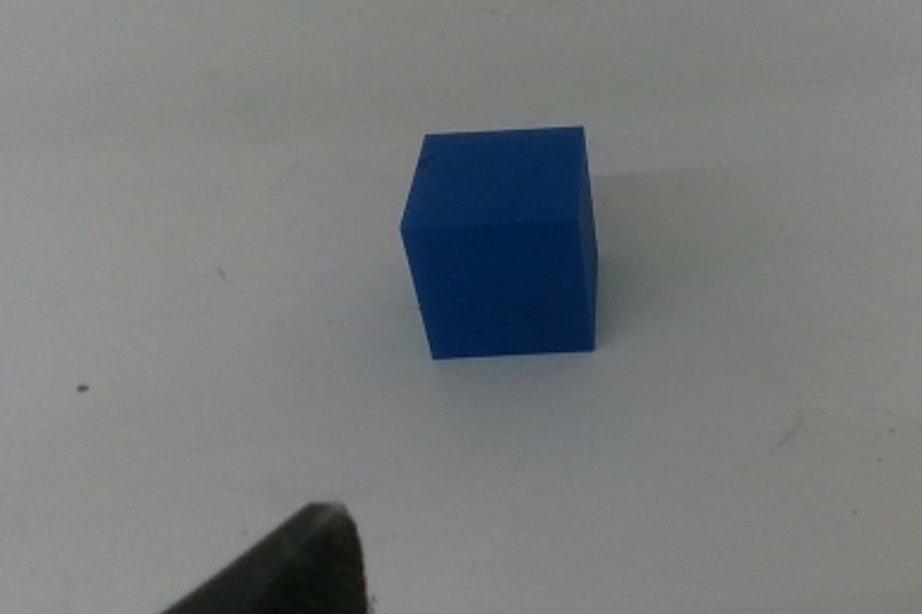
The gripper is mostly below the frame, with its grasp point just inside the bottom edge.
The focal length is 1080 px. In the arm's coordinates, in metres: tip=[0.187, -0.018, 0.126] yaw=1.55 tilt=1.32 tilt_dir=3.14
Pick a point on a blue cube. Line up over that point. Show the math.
Blue cube: at (498, 238)
Spot straight below the gripper: below the image
Error right in the image ≈ -0.049 m
Error up in the image ≈ 0.178 m
Image right, in the arm's axes = (cos(yaw), sin(yaw)) = (cos(1.55), sin(1.55)) = (0.021, 1.000)
Image up, in the arm's axes = (-sin(yaw), cos(yaw)) = (-1.000, 0.021)
Move = error right * image right + error up * image up = -0.049 * (0.021, 1.000) + 0.178 * (-1.000, 0.021) = (-0.179, -0.045) m
Target = tip + move = (0.187, -0.018) + (-0.179, -0.045) = (0.008, -0.063) m
Length of the move = sqrt((-0.179)^2 + (-0.045)^2) = 0.185 m
Lined up to begin with (within 0.02 m)? 0.185 >= 0.02, so no
